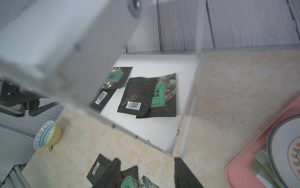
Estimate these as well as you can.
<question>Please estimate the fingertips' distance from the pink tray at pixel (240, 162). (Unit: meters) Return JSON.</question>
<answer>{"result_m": 0.274}</answer>
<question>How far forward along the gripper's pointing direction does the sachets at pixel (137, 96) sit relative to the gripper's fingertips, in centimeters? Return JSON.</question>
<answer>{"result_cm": 14.3}</answer>
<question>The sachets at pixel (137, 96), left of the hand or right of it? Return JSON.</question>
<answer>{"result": "left"}</answer>
